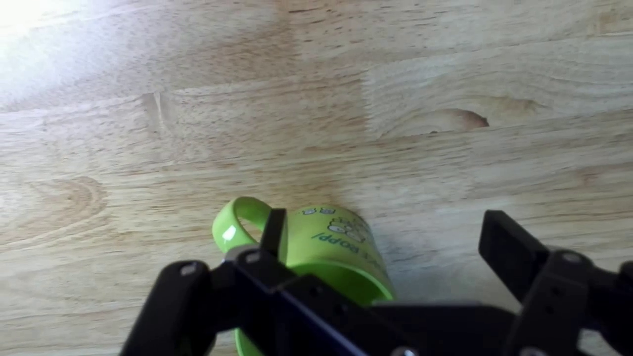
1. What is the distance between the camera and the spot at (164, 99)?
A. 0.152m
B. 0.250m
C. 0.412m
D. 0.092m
B
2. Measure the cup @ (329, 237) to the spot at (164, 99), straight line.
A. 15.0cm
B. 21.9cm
A
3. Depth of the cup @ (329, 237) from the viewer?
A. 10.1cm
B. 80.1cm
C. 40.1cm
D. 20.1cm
D
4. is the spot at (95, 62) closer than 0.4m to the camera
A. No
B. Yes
B
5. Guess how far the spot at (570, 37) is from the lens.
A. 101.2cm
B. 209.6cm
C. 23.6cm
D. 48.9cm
C
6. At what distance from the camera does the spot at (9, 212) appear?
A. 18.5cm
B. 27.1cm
B
